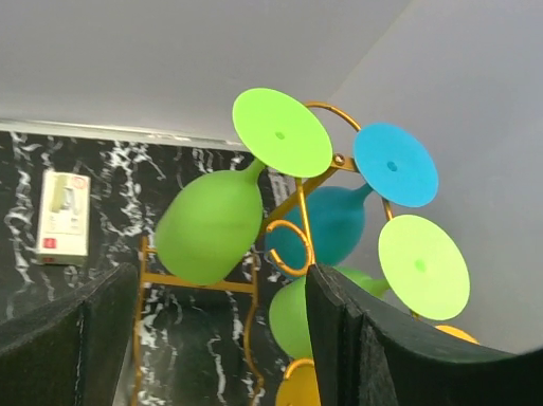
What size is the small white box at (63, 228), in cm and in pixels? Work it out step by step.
True size ≈ 11.5 cm
Opposite edges: (60, 263), (68, 173)
Size in the image = √((68 − 60)² + (263 − 173)²) = 90 px
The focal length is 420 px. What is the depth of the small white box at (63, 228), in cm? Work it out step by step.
Distance = focal length × true size ÷ size in the image = 420 × 11.5 ÷ 90 = 53.7 cm
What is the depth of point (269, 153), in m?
0.26
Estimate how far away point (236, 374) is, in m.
0.54
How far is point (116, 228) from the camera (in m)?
0.56
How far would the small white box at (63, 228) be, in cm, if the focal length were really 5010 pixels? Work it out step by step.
Distance = focal length × true size ÷ size in the image = 5010 × 11.5 ÷ 90 = 640.2 cm
